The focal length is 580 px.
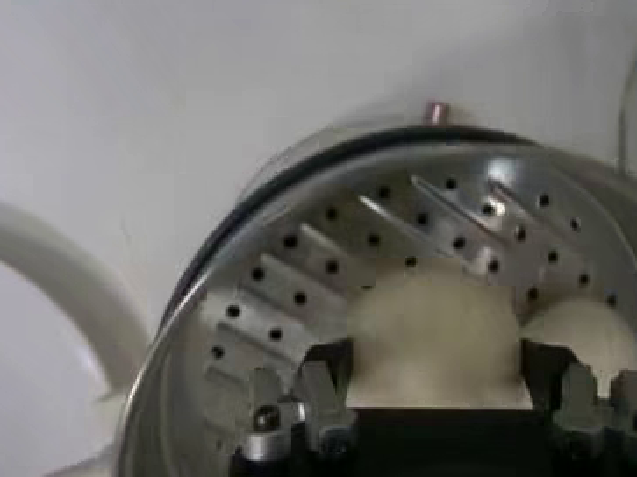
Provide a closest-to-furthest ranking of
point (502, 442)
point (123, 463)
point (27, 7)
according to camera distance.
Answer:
point (502, 442), point (123, 463), point (27, 7)

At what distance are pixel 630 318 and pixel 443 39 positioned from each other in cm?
23.4

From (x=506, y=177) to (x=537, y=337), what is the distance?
0.09 m

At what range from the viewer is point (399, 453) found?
14.6 cm

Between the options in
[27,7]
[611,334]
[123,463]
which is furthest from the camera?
[27,7]

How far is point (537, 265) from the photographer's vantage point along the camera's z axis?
30.5cm

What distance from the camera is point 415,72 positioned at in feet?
1.36

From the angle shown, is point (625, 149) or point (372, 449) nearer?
point (372, 449)

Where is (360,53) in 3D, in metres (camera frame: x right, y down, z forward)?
(0.031, -0.133, 0.408)

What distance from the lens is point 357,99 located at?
1.366ft

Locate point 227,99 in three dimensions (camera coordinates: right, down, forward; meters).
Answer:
(-0.062, -0.097, 0.411)

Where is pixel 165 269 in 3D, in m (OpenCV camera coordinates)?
(-0.108, 0.022, 0.439)

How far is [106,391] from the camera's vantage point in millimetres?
432

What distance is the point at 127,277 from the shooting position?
43.9 centimetres

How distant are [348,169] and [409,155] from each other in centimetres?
2.7

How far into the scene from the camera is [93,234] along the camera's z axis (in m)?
0.43

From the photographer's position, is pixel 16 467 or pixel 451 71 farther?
pixel 16 467

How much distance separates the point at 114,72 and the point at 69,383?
0.713 feet

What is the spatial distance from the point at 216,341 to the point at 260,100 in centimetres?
18.5

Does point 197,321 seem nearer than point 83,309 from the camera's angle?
Yes

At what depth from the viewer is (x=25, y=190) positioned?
0.42m

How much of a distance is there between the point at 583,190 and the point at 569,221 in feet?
0.06

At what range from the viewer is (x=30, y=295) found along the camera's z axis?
0.41 m
